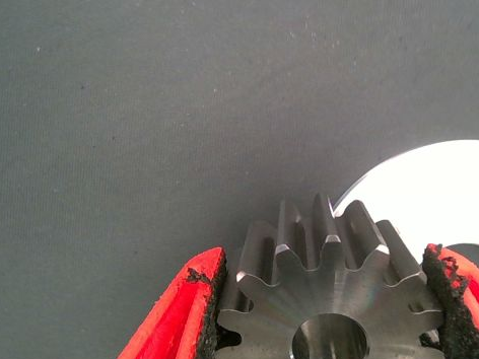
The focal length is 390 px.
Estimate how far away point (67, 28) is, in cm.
16.7
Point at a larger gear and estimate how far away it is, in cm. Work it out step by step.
Position in the image: (329, 303)
Edges: (221, 300), (434, 300)
Size in the image = 434 − 221 = 213 px
True size ≈ 4.5 cm
Distance from the camera = focal length × true size ÷ size in the image = 390 × 4.5 ÷ 213 = 8.2 cm
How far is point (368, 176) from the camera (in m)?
0.165
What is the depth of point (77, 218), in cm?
17.3
